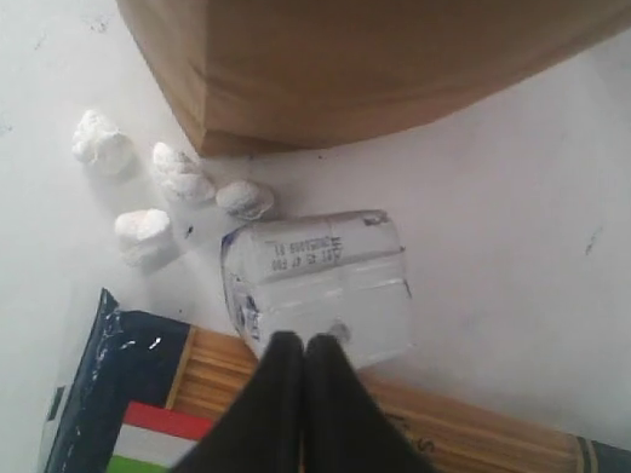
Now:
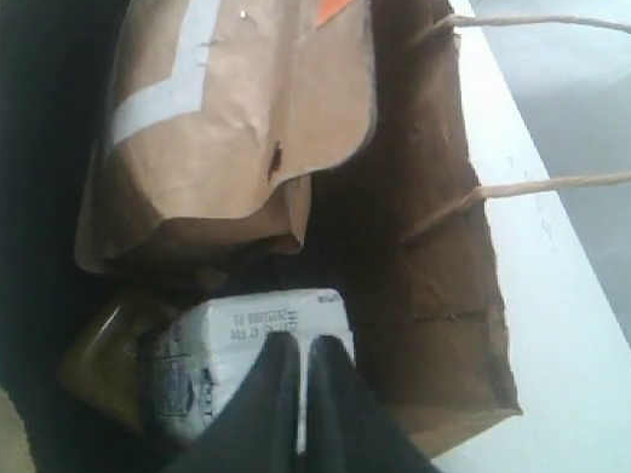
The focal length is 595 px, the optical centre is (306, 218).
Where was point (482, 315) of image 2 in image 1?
out of view
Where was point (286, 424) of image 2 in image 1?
on the gripper
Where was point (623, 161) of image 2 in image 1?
out of view
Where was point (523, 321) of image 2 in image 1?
out of view
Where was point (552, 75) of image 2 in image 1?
out of view
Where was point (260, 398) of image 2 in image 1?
on the gripper
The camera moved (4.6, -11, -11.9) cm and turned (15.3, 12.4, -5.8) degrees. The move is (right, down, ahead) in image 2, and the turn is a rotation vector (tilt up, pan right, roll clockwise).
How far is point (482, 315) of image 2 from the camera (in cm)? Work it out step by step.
In image 1: out of view, so can't triangulate
Depth ≈ 20.3 cm
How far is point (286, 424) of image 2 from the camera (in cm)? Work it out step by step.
In image 1: it moves with the camera, so can't triangulate
Depth ≈ 8.5 cm
